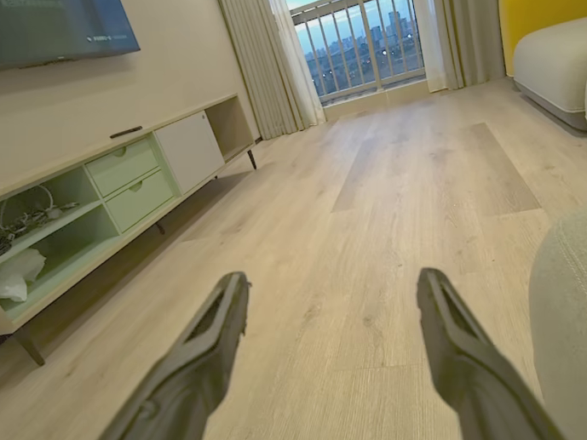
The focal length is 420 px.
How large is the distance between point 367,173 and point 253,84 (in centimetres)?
211.7

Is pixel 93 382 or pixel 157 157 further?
pixel 157 157

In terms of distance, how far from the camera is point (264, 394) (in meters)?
0.876

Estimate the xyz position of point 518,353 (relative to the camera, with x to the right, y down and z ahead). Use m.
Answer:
(0.411, 0.245, 0.742)

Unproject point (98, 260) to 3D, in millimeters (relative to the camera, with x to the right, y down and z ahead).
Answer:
(-664, 138, 1510)

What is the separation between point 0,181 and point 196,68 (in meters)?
1.784

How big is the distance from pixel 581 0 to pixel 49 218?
2.834 meters

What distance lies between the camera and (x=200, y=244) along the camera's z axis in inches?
71.82

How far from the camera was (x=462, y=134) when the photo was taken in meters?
2.125

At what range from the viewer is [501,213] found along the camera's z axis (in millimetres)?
1238

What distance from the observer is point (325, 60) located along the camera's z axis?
3835 mm

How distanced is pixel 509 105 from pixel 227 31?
2.436 metres

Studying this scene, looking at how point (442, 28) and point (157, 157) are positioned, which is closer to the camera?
point (157, 157)

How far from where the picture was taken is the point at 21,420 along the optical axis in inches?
42.56

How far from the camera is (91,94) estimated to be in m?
2.106

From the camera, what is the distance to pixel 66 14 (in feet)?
6.361

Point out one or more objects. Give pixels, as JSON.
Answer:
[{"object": "low pale-green TV cabinet", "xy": [66, 225]}]

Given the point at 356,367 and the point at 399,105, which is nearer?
the point at 356,367
